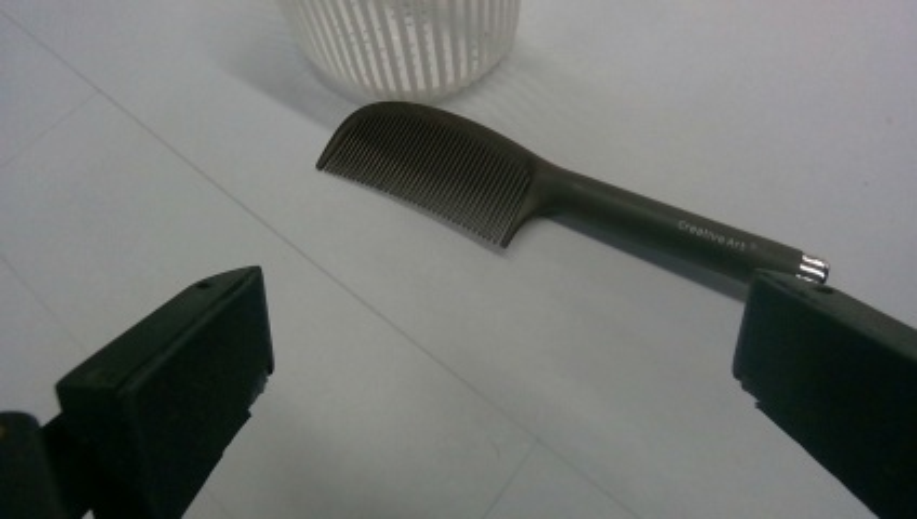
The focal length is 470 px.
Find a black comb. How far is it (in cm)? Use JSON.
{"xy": [509, 189], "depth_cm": 21.0}
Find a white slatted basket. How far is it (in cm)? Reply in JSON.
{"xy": [401, 40], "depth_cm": 20.0}
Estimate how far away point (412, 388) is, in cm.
18.6
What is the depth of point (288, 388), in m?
0.191
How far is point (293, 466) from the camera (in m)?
0.179
